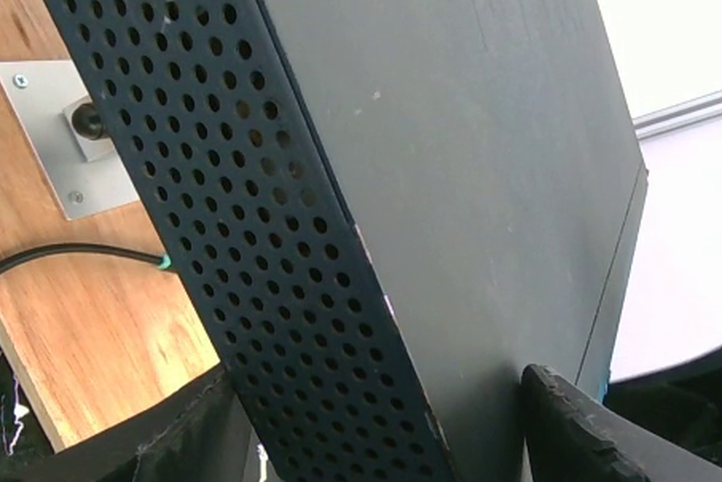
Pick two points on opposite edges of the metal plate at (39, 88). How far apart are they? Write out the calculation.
Physical span ≈ 9.9 cm
Edge pixels: (31, 61), (103, 209)
Span in pixels = sqrt((103 - 31)^2 + (209 - 61)^2) = 165 px
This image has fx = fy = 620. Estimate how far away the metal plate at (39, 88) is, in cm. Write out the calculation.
Distance from the camera = focal length * physical span / span in pixels = 620 * 9.9 / 165 = 37.2 cm
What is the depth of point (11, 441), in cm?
34.4
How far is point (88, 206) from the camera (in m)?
0.400
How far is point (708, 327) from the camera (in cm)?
85.5
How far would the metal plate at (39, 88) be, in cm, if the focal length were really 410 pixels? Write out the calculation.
Distance from the camera = focal length * physical span / span in pixels = 410 * 9.9 / 165 = 24.6 cm
